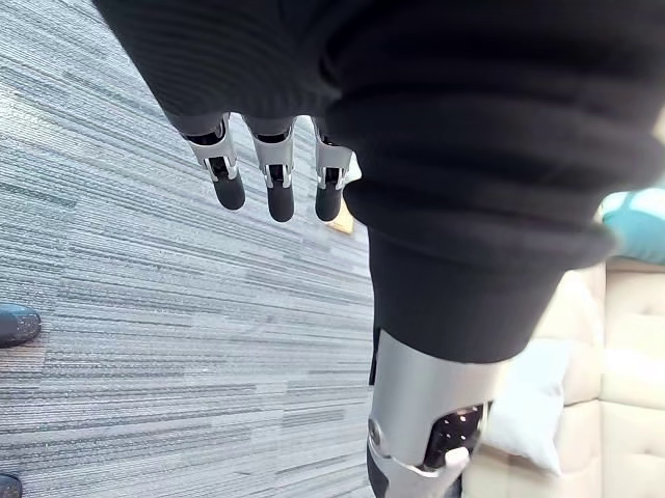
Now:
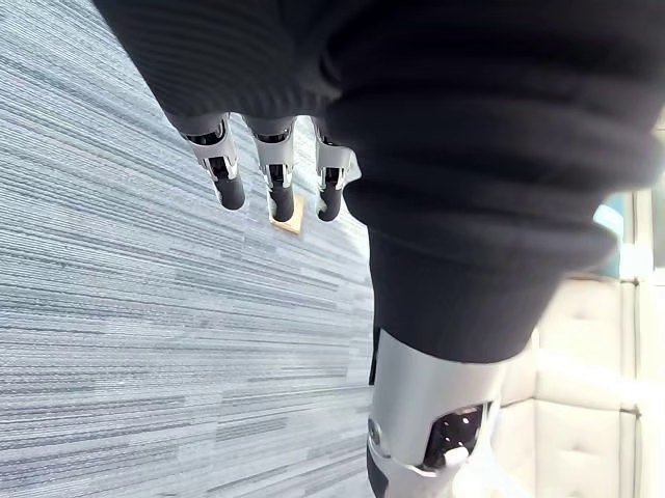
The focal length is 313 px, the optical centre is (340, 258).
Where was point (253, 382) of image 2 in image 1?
[313, 374]
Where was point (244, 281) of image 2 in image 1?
[303, 280]
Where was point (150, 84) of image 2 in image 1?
on the gripper
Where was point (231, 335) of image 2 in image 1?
[293, 330]
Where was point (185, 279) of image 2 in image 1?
[254, 278]
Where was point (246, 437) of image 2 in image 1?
[309, 425]
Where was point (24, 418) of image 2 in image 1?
[130, 398]
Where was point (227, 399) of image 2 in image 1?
[291, 389]
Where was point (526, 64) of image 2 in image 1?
on the gripper
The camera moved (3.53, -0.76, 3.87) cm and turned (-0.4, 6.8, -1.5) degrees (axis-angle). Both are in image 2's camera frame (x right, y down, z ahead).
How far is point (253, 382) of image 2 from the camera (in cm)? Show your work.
In image 1: (313, 374)
Lens distortion: small
Corrected for the turn = (313, 374) rotated by (0.4, -6.8, 1.5) degrees = (272, 372)
Shift in x = 272 − 253 = 19 px
Pixels from centre = 272 − 340 = -68 px
Depth = (focal length × move right − pixels from centre × move ahead) / shift = (313 × 3.53 − (-68) × 3.87) / 19 = (1104.89 − (-263.16)) / 19 = 1368.05 / 19 = 72.0 cm
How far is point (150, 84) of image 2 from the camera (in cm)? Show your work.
In image 1: it moves with the camera, so can't triangulate
Estimated depth ≈ 8.0 cm
